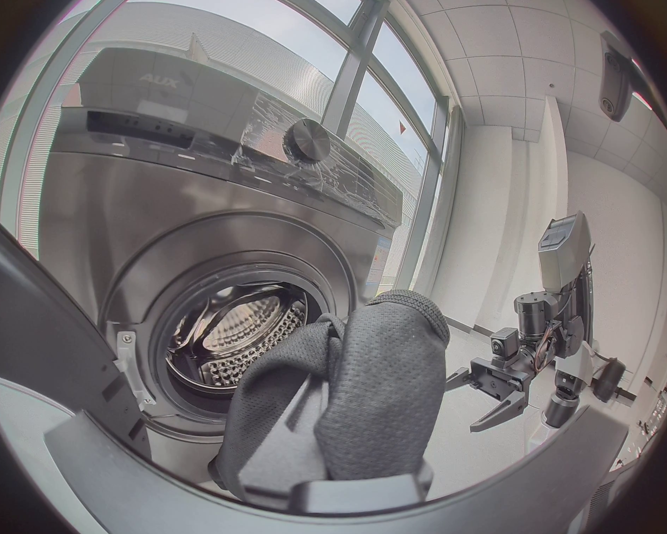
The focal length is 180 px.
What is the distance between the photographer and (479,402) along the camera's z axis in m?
0.759

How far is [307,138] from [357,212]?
14.7 centimetres

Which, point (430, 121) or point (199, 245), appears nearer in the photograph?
point (199, 245)

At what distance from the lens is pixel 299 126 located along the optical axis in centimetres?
18.3

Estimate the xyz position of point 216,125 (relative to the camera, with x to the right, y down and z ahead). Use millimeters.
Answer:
(-112, -136, 128)

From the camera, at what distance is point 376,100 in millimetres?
1048

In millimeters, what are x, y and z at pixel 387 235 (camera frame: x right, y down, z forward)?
(123, -71, 402)

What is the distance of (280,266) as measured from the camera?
0.248 metres

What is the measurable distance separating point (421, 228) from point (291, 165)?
6.704 ft

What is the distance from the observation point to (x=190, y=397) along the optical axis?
0.719ft

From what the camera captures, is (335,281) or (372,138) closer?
(335,281)

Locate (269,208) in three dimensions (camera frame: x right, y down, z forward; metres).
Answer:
(-0.076, -0.070, 0.205)

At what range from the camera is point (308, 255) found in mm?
278

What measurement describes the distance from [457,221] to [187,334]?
262.5 centimetres

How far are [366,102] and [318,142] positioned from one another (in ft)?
4.213

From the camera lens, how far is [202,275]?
18.2 centimetres

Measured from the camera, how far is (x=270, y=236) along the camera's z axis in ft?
0.739

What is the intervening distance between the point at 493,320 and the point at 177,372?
115.14 inches

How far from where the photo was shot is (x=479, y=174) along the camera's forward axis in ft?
5.744

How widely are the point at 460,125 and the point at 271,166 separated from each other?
294.1 cm

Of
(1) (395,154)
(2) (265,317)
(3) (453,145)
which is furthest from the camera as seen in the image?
(3) (453,145)

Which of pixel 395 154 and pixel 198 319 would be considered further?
pixel 395 154

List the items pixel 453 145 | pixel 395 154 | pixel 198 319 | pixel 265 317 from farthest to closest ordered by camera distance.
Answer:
1. pixel 453 145
2. pixel 395 154
3. pixel 265 317
4. pixel 198 319
